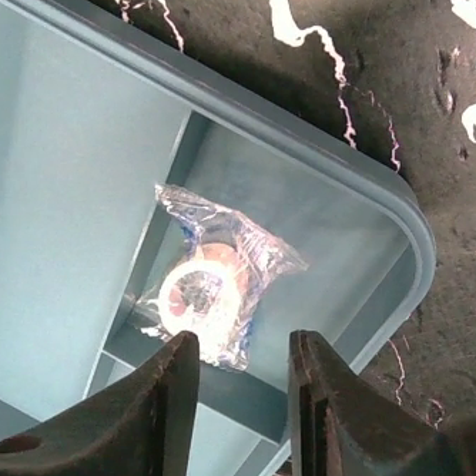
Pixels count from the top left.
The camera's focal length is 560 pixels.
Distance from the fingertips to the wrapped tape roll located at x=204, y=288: 0.038 metres.
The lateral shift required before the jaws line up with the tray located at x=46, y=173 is 0.069 metres to the left.
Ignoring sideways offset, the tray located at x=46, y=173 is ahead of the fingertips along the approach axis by 0.069 metres.
